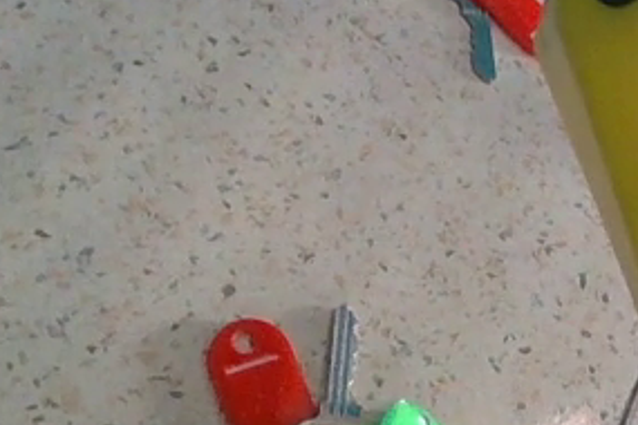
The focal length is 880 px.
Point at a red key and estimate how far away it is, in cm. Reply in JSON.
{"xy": [256, 374], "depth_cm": 22.0}
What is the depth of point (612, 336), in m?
0.270
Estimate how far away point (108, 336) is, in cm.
21.3
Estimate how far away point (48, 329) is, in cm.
20.8
